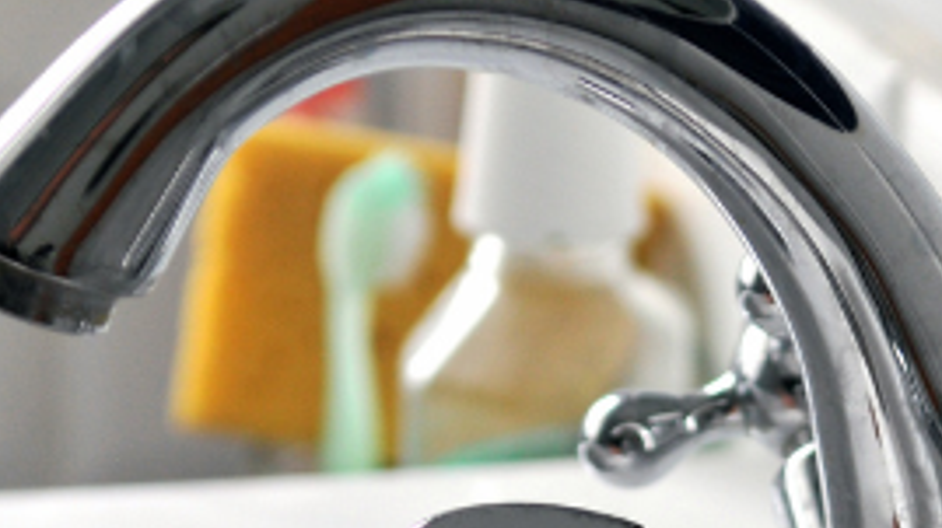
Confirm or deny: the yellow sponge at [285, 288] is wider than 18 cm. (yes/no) No.
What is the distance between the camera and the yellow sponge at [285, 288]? 89.2 cm.
